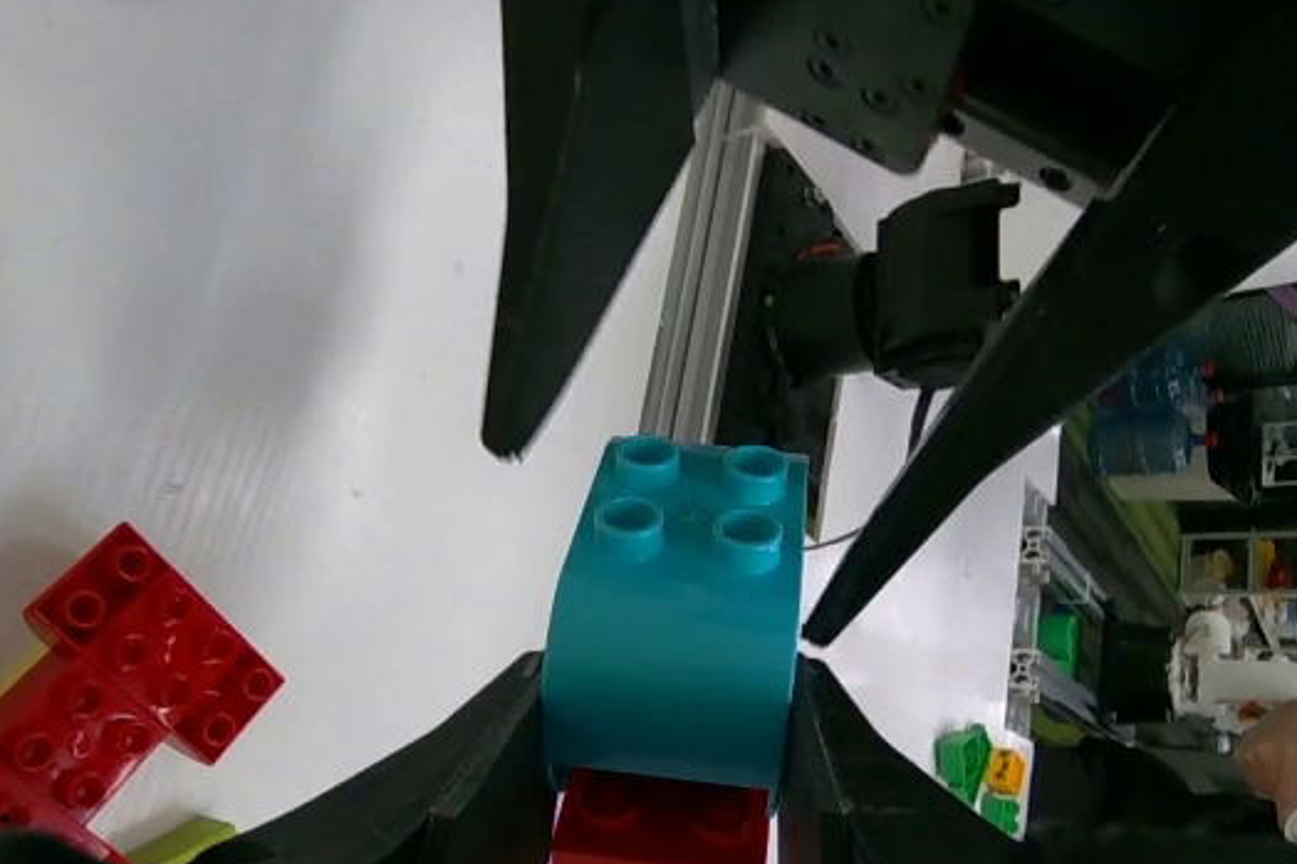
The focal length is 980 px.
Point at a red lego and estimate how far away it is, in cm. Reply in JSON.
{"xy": [122, 612], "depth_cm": 24.5}
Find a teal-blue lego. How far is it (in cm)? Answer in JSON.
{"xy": [676, 607], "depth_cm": 12.4}
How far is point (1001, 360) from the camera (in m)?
0.124
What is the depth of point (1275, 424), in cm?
430.0
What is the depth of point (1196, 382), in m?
4.220
